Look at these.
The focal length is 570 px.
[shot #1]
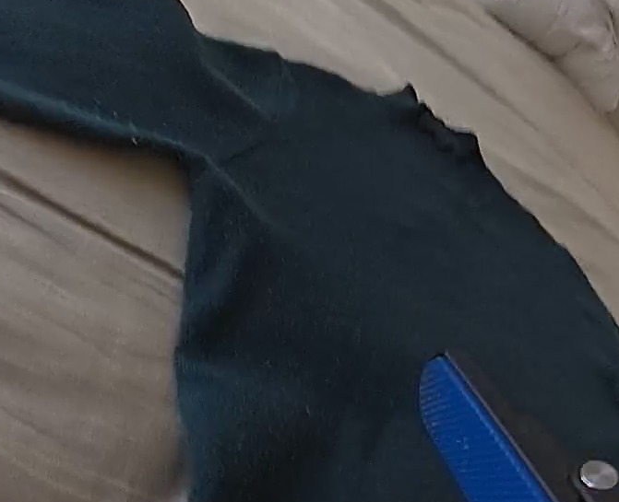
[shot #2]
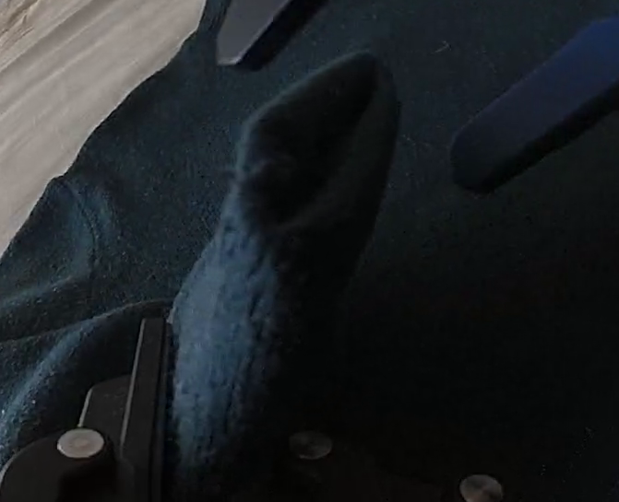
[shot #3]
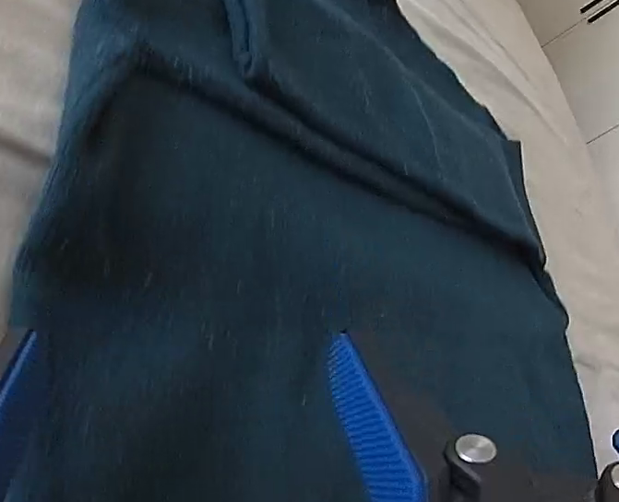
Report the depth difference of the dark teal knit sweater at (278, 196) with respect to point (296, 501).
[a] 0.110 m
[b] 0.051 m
[b] 0.051 m

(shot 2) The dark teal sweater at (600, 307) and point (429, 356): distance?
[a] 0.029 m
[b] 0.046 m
[b] 0.046 m

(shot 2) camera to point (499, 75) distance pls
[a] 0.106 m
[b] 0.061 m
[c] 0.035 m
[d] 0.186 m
[d] 0.186 m

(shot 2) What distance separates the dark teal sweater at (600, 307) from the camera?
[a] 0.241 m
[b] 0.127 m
[b] 0.127 m

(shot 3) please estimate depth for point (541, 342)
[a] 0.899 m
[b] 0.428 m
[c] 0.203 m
[b] 0.428 m

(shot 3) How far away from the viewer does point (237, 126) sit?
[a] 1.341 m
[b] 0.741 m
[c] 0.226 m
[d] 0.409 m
[c] 0.226 m

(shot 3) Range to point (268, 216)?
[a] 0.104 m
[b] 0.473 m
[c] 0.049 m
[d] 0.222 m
[d] 0.222 m

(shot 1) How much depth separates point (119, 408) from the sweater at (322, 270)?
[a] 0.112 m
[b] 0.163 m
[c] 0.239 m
[a] 0.112 m

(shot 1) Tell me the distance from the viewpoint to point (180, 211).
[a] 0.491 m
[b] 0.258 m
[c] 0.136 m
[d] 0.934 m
[b] 0.258 m

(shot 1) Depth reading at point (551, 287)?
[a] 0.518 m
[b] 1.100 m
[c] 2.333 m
[a] 0.518 m

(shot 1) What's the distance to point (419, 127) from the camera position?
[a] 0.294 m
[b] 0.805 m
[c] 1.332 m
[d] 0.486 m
[d] 0.486 m

